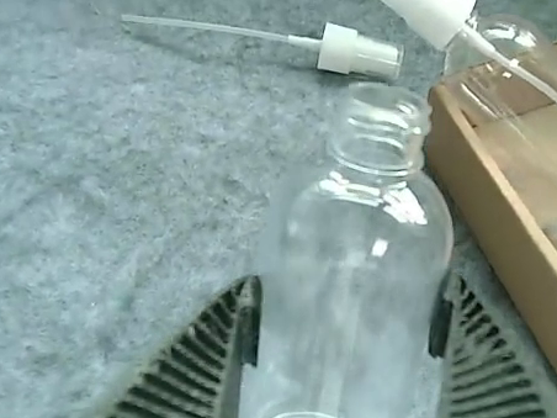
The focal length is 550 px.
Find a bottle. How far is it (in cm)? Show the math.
Pixel: (351, 286)
Edge pixels: (261, 274), (434, 297)
Size in the image = sqrt((434 - 261)^2 + (297 - 274)^2) = 175 px
Physical size ≈ 3.9 cm
Distance from the camera = focal length * physical size / size in the image = 550 * 3.9 / 175 = 12.3 cm
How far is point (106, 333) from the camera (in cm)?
21.2
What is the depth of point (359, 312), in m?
0.121
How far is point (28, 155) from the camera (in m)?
0.253
